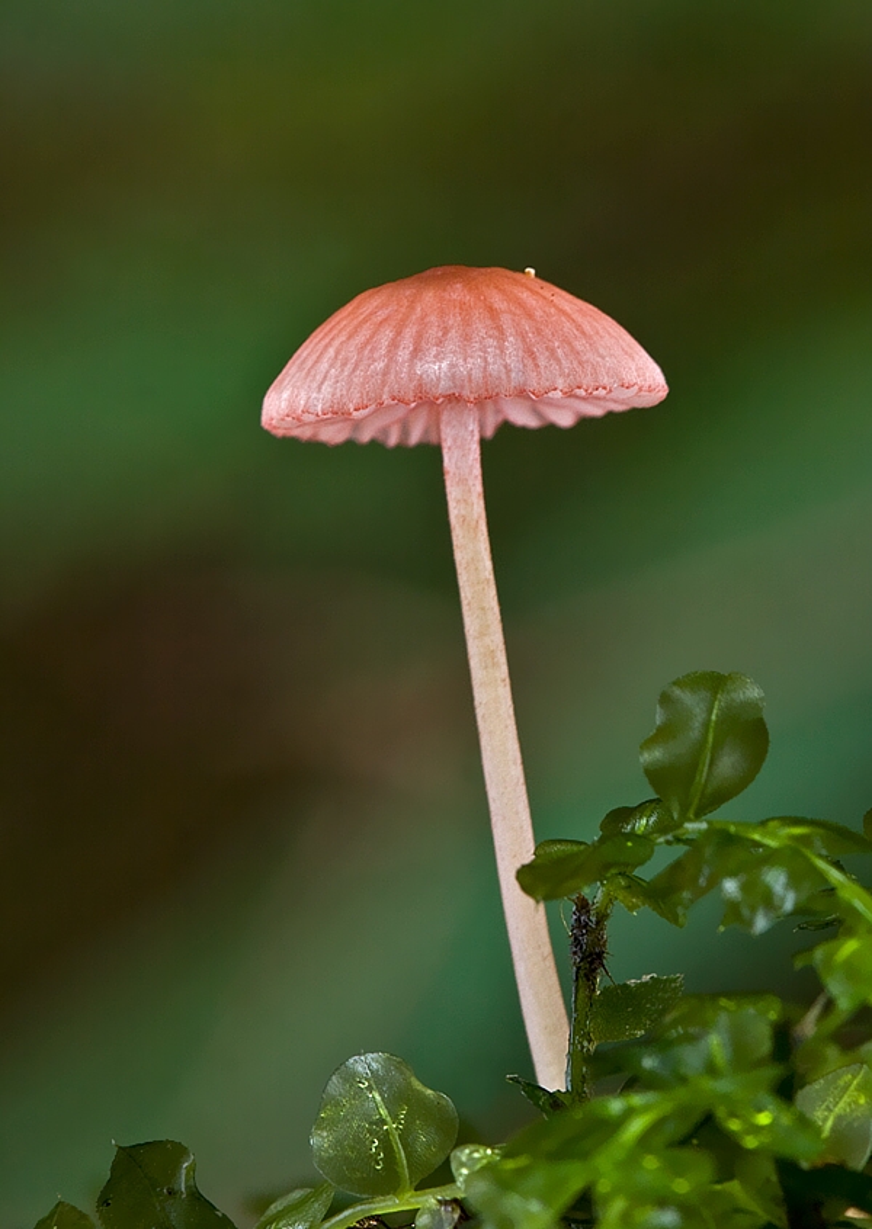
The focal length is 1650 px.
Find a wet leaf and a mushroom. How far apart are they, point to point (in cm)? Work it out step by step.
Wet leaf: at (381, 1128), depth ~ 5.4 cm
Mushroom: at (461, 400), depth ~ 6.2 cm
Offset across the image ~ 2.5 cm
Depth offset = 6.2 - 5.4 = 0.8 cm
Distance = sqrt(offset across the image**2 + depth offset**2) = sqrt(2.5**2 + 0.8**2) = 2.6 cm
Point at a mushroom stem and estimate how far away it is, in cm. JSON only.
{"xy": [499, 744], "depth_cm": 6.9}
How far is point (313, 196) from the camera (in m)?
0.08
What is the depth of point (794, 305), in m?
0.08
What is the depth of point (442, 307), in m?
0.06
